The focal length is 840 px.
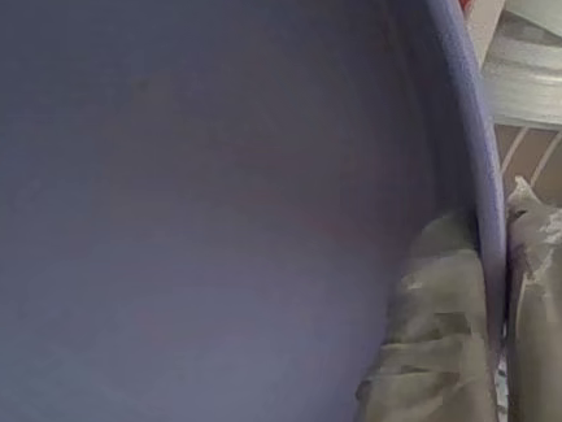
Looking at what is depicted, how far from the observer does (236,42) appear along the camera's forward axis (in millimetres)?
169

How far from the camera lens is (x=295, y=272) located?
0.181 m

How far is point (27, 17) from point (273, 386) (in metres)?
0.097

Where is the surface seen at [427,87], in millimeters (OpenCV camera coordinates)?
(25, -21, 143)

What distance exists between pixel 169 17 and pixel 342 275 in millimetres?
62

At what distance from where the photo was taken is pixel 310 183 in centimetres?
17.1

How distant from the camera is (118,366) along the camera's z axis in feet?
0.690

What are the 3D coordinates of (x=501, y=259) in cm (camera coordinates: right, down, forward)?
(3.2, 0.7, 11.7)

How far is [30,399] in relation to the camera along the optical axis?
8.48 inches

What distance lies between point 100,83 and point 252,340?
65 mm

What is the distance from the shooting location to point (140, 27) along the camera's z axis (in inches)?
7.16

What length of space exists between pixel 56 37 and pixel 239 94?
1.87 inches

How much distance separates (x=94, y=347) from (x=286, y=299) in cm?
5.6

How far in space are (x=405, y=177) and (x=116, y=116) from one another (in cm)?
7.3

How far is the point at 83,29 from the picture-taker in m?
0.191

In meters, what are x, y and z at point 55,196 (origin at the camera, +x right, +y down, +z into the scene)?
(-0.052, -0.003, 0.211)

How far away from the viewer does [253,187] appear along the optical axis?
0.589 ft

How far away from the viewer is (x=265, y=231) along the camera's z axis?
18.2cm
